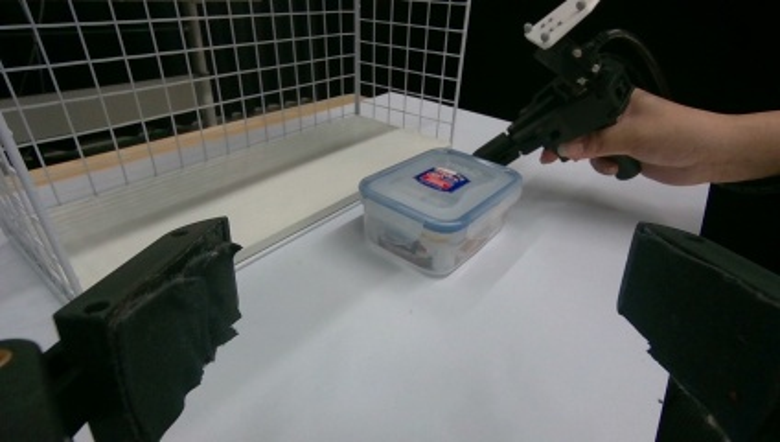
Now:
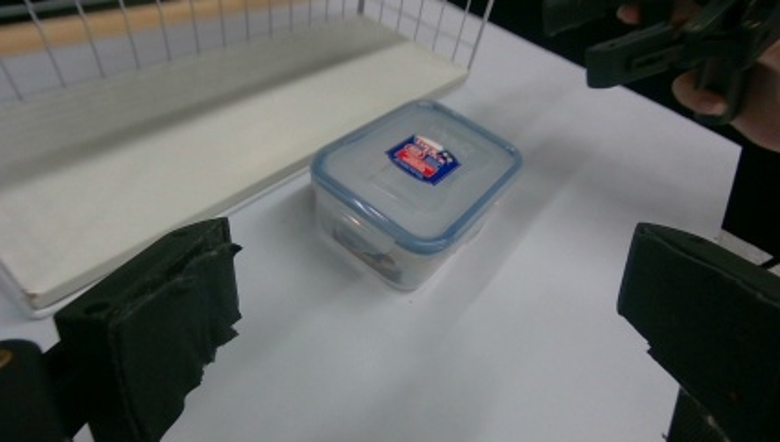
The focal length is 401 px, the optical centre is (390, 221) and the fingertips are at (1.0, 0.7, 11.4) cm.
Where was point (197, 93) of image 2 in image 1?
[229, 178]
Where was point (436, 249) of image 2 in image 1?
[455, 228]
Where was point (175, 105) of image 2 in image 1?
[211, 188]
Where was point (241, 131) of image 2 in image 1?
[266, 198]
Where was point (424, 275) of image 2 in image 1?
[452, 262]
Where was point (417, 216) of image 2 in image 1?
[439, 210]
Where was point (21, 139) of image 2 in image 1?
[96, 219]
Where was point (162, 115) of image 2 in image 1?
[202, 195]
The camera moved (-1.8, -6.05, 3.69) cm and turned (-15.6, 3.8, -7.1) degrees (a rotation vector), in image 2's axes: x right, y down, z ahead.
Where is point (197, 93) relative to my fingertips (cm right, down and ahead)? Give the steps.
Same point in image 1: (229, 178)
Lens distortion: small
Corrected for the turn = (229, 178) rotated by (15.6, -3.8, 7.1) degrees = (197, 34)
Disparity in y = 34 − 93 = -59 px
Pixels from centre = 34 − 221 = -187 px
Depth = (focal length × move down − pixels from centre × move ahead) ÷ disparity = (401 × (-6.05) − (-187) × 3.69) ÷ (-59) = (-2426.05 − (-690.03)) ÷ (-59) = -1736.02 ÷ (-59) = 29.4 cm
Right of the camera = (x − centre x) × depth ÷ focal length = (197 − 390) × 29.4 ÷ 401 = -14.2 cm
Down from the camera = (y − centre y) × depth ÷ focal length = (93 − 221) × 29.4 ÷ 401 = -9.4 cm
From the fingertips = (right, down, depth) − fingertips = (-14.2, -9.4, 29.4) − (1.0, 0.7, 11.4) = (-15.2, -10.1, 18.0) cm
Between the fingers? no
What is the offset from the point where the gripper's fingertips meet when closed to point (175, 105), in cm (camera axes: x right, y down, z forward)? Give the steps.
Same point in image 1: (211, 188)
Lens distortion: small
Corrected for the turn = (211, 188) rotated by (15.6, -3.8, 7.1) degrees = (177, 43)
Disparity in y = 43 − 105 = -62 px
Pixels from centre = 43 − 221 = -178 px
Depth = (focal length × move down − pixels from centre × move ahead) ÷ disparity = (401 × (-6.05) − (-178) × 3.69) ÷ (-62) = (-2426.05 − (-656.82)) ÷ (-62) = -1769.23 ÷ (-62) = 28.5 cm
Right of the camera = (x − centre x) × depth ÷ focal length = (175 − 390) × 28.5 ÷ 401 = -15.3 cm
Down from the camera = (y − centre y) × depth ÷ focal length = (105 − 221) × 28.5 ÷ 401 = -8.2 cm
From the fingertips = (right, down, depth) − fingertips = (-15.3, -8.2, 28.5) − (1.0, 0.7, 11.4) = (-16.3, -8.9, 17.1) cm
Between the fingers? no
